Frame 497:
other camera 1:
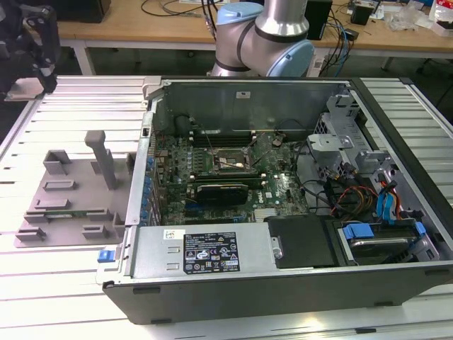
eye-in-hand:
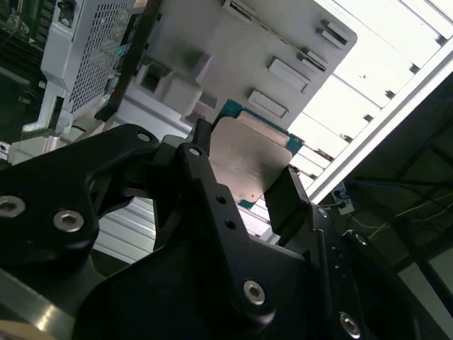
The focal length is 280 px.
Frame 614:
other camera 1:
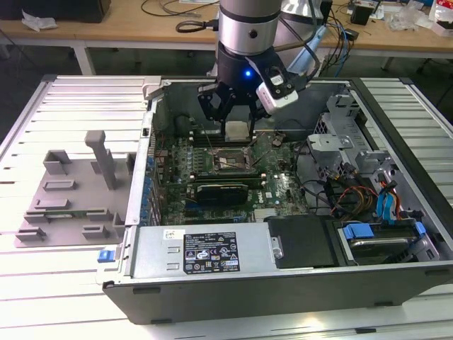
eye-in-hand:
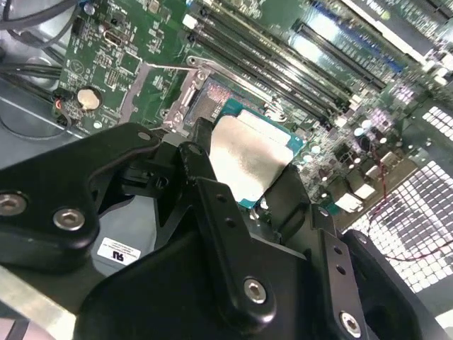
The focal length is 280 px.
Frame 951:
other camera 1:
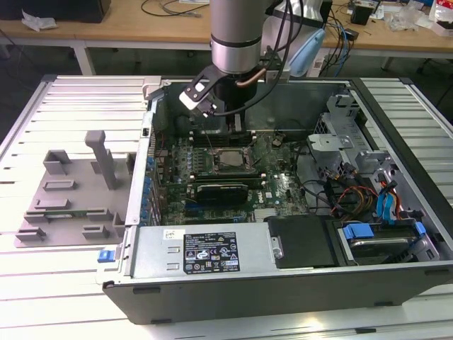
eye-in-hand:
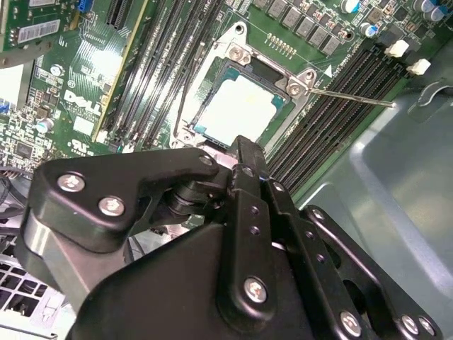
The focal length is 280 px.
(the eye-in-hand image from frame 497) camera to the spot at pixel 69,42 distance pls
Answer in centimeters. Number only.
20.4
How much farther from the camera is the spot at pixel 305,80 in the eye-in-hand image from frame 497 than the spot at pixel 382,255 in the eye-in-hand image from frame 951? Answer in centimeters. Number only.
19.8
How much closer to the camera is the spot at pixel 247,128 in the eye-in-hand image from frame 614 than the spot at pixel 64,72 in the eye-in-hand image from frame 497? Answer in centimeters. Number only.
8.1
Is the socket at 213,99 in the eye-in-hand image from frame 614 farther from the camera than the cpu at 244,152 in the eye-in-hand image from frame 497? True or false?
true
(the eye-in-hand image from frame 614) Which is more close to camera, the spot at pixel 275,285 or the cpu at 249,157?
spot at pixel 275,285
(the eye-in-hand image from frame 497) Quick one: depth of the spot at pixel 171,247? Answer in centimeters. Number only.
7.3
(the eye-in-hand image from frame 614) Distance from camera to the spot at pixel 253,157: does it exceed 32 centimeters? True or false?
false
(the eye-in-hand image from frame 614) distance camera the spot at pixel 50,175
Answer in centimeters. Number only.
6.8
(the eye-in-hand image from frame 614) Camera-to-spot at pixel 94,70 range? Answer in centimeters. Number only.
24.7
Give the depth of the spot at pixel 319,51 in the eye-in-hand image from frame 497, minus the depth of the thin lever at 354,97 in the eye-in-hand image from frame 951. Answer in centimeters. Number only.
15.4
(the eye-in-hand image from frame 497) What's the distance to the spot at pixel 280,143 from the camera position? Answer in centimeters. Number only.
14.0
